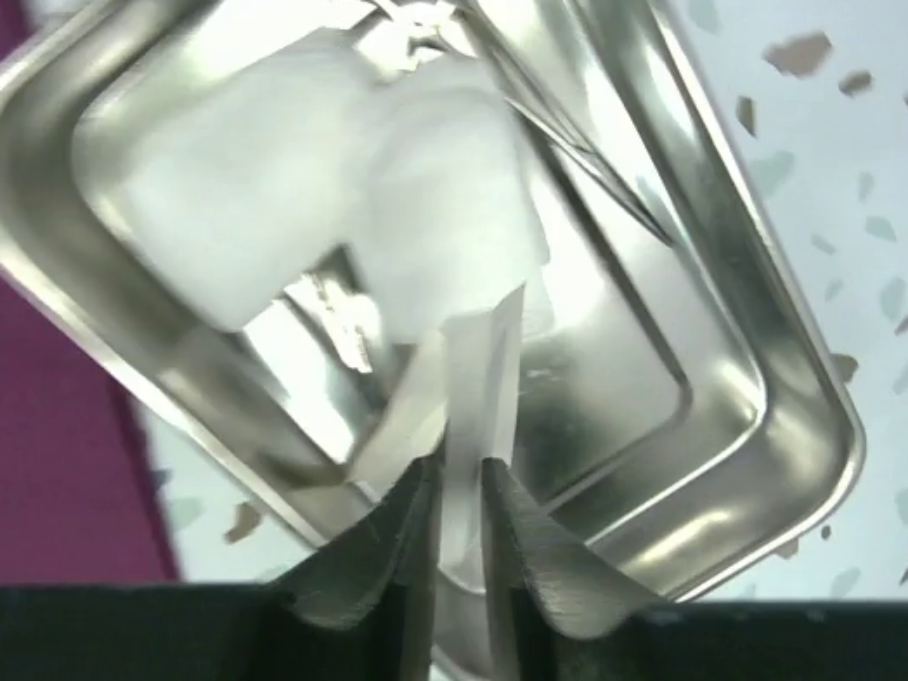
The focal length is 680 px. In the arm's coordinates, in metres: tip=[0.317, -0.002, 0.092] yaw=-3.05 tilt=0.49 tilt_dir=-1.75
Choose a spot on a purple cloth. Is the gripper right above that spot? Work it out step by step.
Purple cloth: at (25, 486)
Spot straight below the gripper: (458, 474)
Error right in the image ≈ -0.135 m
Error up in the image ≈ -0.042 m
Image right, in the arm's axes = (cos(yaw), sin(yaw)) = (cos(-3.05), sin(-3.05)) = (-0.996, -0.091)
Image up, in the arm's axes = (-sin(yaw), cos(yaw)) = (0.091, -0.996)
Move = error right × image right + error up × image up = -0.135 × (-0.996, -0.091) + (-0.042) × (0.091, -0.996) = (0.131, 0.054) m
Target = tip + move = (0.317, -0.002) + (0.131, 0.054) = (0.448, 0.052) m
Distance to move = √(0.131² + 0.054²) = 0.142 m
Lined up (within 0.02 m)? 0.142 ≥ 0.02, so no
